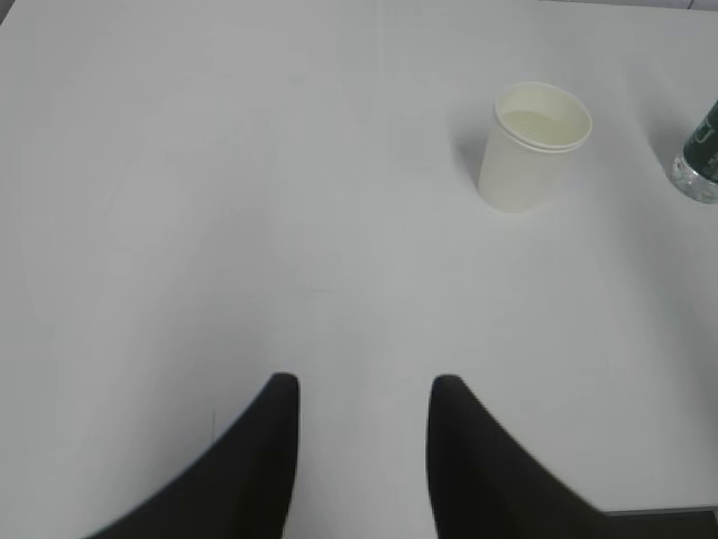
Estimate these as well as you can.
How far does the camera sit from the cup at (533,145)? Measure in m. It's 0.39 meters away.
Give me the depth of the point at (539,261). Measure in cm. 43 centimeters or so.
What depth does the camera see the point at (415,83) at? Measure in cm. The depth is 55 centimeters.
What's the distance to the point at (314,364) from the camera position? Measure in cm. 36 centimeters or so.
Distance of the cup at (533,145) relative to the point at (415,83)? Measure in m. 0.20 meters or so.
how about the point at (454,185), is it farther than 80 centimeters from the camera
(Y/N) N
